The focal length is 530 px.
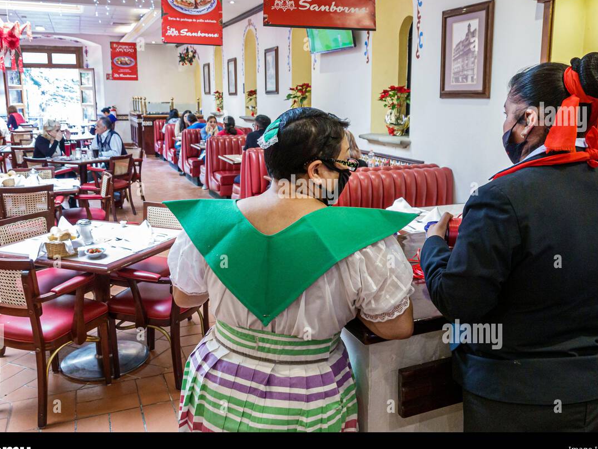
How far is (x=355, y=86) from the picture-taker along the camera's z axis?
23.5ft

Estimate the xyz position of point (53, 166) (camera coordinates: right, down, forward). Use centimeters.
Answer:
(-377, -89, 818)

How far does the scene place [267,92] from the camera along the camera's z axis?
10937mm

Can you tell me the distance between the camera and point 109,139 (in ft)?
27.7

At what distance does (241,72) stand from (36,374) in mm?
10170

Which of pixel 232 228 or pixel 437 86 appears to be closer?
pixel 232 228

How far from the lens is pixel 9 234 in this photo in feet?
12.9

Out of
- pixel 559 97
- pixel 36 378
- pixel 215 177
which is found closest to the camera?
pixel 559 97

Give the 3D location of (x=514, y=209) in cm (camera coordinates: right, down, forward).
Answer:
(53, -4, 129)

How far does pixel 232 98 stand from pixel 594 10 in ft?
35.4

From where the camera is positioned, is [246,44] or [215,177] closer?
[215,177]

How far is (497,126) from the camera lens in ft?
15.3

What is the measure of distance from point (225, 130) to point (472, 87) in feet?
22.1

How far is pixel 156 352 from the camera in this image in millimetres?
4127

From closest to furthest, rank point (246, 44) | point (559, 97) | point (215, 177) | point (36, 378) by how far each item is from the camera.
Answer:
point (559, 97) < point (36, 378) < point (215, 177) < point (246, 44)

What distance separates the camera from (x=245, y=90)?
12.6 meters

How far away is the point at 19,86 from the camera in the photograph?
746 inches

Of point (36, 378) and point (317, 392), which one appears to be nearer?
point (317, 392)

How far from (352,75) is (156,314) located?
15.9 ft

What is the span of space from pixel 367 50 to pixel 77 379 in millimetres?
5115

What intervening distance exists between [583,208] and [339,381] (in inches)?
32.8

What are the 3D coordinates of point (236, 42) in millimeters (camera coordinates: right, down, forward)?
(-1536, -4458, 12908)

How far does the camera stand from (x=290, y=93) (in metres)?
9.84
